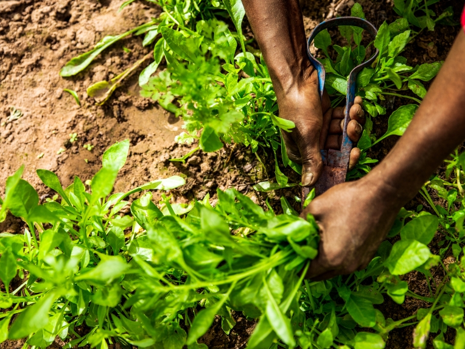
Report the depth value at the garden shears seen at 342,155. 67.3cm from the camera.
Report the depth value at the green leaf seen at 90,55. 82.9cm from the camera.
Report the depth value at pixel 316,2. 80.7cm from the camera.
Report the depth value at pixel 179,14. 78.9cm from the camera.
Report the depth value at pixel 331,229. 57.1cm from the camera.
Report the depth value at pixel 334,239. 56.6cm from the camera.
